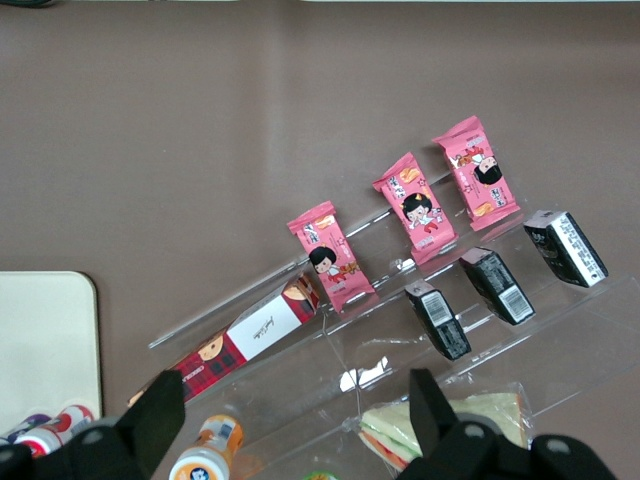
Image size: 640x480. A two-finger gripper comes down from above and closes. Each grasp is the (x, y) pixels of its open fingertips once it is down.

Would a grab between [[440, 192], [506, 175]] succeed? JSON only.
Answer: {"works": true}

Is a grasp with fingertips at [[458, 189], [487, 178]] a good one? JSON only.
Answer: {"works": false, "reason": "too_narrow"}

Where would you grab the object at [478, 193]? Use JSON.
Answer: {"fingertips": [[440, 189], [496, 157]]}

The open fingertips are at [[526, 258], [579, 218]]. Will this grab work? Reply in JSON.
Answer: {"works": true}

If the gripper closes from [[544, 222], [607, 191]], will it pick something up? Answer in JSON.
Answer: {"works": false, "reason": "finger_hits_object"}

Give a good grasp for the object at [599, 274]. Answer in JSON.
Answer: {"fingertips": [[527, 260], [589, 229]]}

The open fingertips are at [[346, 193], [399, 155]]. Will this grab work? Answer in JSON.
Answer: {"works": false, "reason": "finger_hits_object"}

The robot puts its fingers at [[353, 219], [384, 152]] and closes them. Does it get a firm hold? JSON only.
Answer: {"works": false, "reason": "slips"}

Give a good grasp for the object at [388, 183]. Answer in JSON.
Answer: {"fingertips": [[388, 223], [438, 195]]}

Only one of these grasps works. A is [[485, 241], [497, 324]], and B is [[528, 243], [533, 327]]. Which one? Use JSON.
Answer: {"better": "A", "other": "slips"}

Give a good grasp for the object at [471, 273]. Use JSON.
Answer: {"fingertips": [[470, 298], [514, 270]]}

